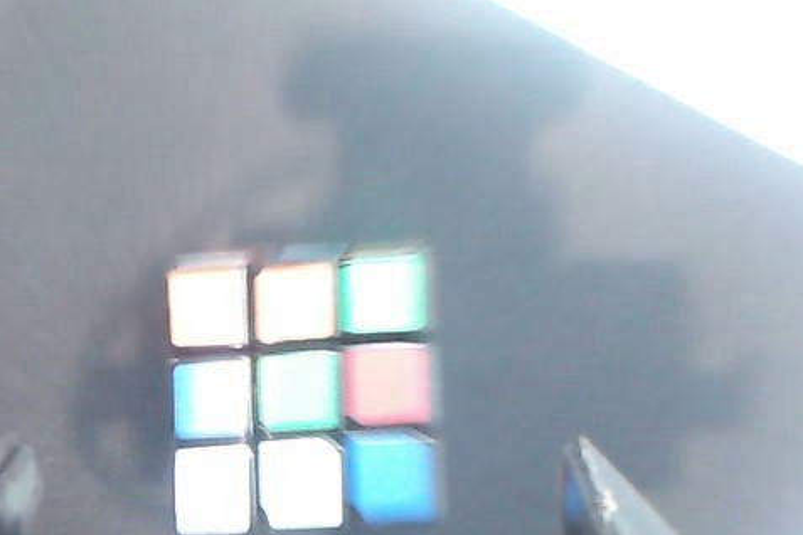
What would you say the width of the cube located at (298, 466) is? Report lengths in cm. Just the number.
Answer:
1.8
